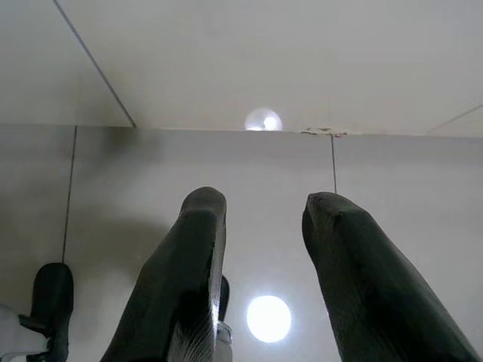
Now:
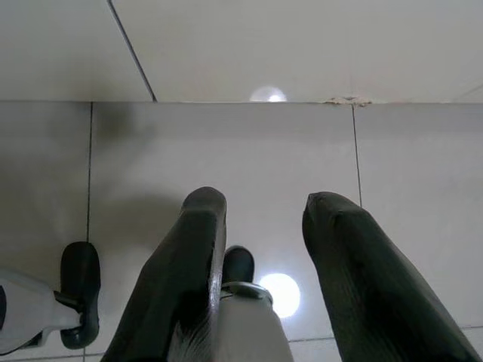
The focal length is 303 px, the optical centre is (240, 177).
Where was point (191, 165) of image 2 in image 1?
[171, 189]
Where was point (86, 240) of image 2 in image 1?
[61, 261]
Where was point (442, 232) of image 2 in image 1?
[418, 262]
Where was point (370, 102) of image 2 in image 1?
[345, 133]
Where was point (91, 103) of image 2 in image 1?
[75, 127]
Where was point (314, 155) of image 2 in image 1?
[293, 183]
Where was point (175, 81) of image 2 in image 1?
[154, 110]
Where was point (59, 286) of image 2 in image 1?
[30, 309]
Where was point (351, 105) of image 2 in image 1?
[328, 135]
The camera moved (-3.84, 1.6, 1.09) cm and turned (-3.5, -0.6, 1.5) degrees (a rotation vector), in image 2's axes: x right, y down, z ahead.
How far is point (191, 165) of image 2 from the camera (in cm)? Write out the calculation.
In image 1: (171, 189)
Lens distortion: small
Without the rotation = (171, 189) rotated by (3.5, 0.6, -1.5) degrees = (174, 172)
Shift in x = 174 − 191 = -17 px
Pixels from centre = 174 − 240 = -66 px
Depth = (focal length × move right − pixels from centre × move ahead) ÷ shift = (303 × (-3.84) − (-66) × 1.09) ÷ (-17) = (-1163.52 − (-71.94)) ÷ (-17) = -1091.58 ÷ (-17) = 64.2 cm
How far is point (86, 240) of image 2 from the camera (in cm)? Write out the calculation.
In image 1: (61, 261)
Lens distortion: small
Without the rotation = (61, 261) rotated by (3.5, 0.6, -1.5) degrees = (70, 245)
Shift in x = 70 − 86 = -16 px
Pixels from centre = 70 − 240 = -170 px
Depth = (focal length × move right − pixels from centre × move ahead) ÷ shift = (303 × (-3.84) − (-170) × 1.09) ÷ (-16) = (-1163.52 − (-185.3)) ÷ (-16) = -978.22 ÷ (-16) = 61.1 cm
